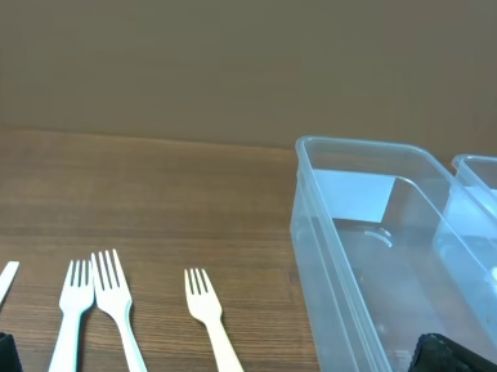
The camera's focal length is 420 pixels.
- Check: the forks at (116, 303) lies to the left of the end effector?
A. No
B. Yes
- B.
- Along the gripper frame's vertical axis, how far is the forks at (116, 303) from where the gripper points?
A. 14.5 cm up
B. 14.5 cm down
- B.
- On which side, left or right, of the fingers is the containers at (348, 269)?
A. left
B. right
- B.
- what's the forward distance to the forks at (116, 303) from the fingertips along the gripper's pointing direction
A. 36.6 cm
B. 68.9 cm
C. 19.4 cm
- C.
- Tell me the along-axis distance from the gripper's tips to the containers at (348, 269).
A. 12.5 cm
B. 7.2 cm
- A.
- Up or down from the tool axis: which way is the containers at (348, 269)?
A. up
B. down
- B.
